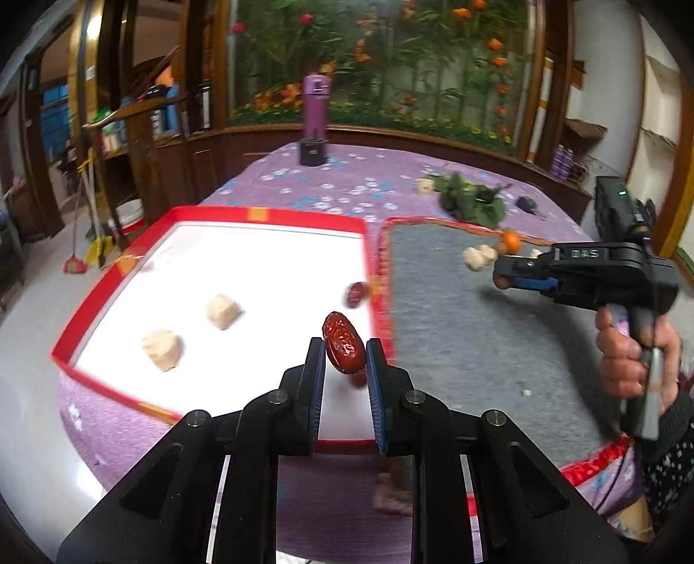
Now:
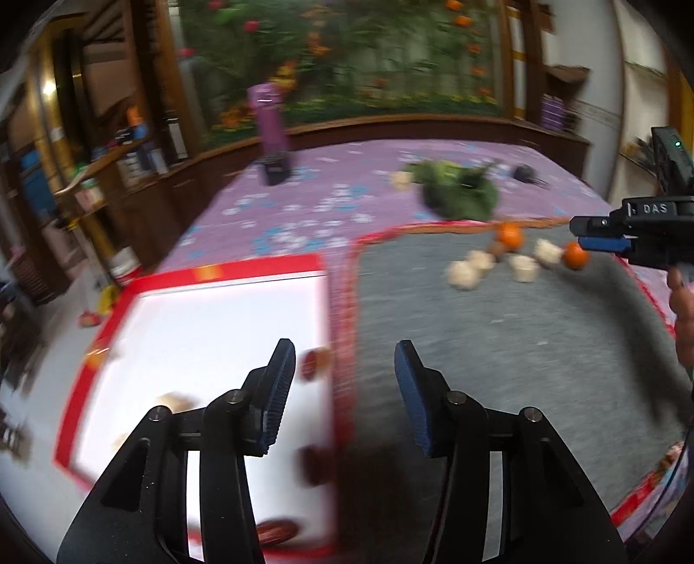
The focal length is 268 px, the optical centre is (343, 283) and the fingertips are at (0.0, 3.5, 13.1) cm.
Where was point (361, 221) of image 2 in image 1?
[389, 208]
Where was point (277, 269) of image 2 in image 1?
[322, 224]
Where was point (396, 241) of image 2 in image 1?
[420, 226]
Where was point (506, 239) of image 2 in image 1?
[509, 243]
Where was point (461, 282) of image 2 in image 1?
[472, 262]
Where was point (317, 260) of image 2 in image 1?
[360, 224]
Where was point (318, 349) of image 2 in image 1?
[363, 283]
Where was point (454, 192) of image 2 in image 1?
[469, 202]
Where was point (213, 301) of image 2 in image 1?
[258, 238]
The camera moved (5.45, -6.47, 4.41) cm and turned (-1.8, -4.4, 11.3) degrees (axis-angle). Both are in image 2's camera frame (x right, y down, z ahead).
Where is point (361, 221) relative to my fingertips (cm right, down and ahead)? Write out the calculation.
In image 1: (389, 208)
Lens distortion: small
With the camera's turn undone = (389, 208) rotated by (1.8, 4.4, -11.3) degrees = (394, 188)
Disparity in x = 394 - 361 = 33 px
Pixels from centre = 394 - 343 = 51 px
Depth = (focal length × move right - pixels from centre × move ahead) / disparity = (268 × 5.45 - 51 × 4.41) / 33 = (1460.6 - 224.91) / 33 = 1235.69 / 33 = 37.4 cm
Right of the camera ≈ 2.6 cm
Down from the camera ≈ -9.0 cm
Offset = (right, down, depth) - fingertips = (2.6, -9.0, 37.4) - (0.0, 3.5, 13.1) = (2.6, -12.5, 24.3) cm
Between the fingers? no
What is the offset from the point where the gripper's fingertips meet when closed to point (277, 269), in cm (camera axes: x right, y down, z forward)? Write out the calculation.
In image 1: (322, 224)
Lens distortion: small
With the camera's turn undone = (322, 224) rotated by (1.8, 4.4, -11.3) degrees = (330, 219)
Disparity in x = 330 - 277 = 53 px
Pixels from centre = 330 - 343 = -13 px
Depth = (focal length × move right - pixels from centre × move ahead) / disparity = (268 × 5.45 - (-13) × 4.41) / 53 = (1460.6 - (-57.33)) / 53 = 1517.93 / 53 = 28.6 cm
Right of the camera = (x - centre x) × depth / focal length = (277 - 343) × 28.6 / 268 = -7.0 cm
Down from the camera = (y - centre y) × depth / focal length = (269 - 283) × 28.6 / 268 = -1.5 cm
Offset = (right, down, depth) - fingertips = (-7.0, -1.5, 28.6) - (0.0, 3.5, 13.1) = (-7.0, -5.0, 15.5) cm
Between the fingers? no
